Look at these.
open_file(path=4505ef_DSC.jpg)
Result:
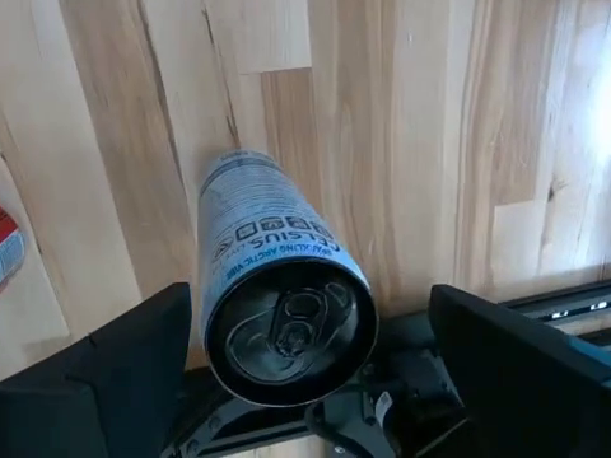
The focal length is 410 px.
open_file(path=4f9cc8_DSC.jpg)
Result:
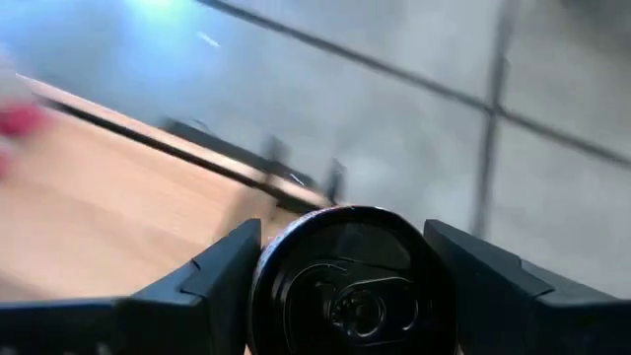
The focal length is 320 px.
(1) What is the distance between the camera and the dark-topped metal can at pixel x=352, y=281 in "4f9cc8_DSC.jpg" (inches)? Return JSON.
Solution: {"answer_in": 3.2}
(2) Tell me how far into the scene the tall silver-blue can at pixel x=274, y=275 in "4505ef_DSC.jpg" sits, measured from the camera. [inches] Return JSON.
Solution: {"answer_in": 4.7}
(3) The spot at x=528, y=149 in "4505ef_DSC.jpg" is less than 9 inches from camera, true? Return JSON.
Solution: {"answer": false}
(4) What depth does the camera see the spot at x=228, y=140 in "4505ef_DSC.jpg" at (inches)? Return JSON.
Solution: {"answer_in": 9.9}
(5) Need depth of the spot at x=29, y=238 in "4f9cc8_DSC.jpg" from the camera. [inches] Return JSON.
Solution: {"answer_in": 14.5}
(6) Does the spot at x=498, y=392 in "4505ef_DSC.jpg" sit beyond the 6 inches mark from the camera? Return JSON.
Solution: {"answer": false}
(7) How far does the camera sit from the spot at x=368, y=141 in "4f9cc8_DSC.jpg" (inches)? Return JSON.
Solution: {"answer_in": 61.9}
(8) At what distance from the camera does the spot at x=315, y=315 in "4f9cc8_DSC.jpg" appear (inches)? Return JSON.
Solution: {"answer_in": 3.1}
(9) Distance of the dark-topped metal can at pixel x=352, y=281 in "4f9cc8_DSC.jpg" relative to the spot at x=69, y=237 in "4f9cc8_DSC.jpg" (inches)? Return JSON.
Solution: {"answer_in": 16.8}
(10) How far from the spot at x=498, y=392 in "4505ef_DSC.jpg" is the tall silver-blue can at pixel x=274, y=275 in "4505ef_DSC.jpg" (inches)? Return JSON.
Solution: {"answer_in": 2.5}
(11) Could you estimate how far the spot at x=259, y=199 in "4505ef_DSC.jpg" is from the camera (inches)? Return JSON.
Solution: {"answer_in": 6.4}
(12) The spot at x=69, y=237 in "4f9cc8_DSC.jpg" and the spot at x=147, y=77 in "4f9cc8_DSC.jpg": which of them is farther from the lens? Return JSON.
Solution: {"answer": "spot at x=147, y=77 in \"4f9cc8_DSC.jpg\""}
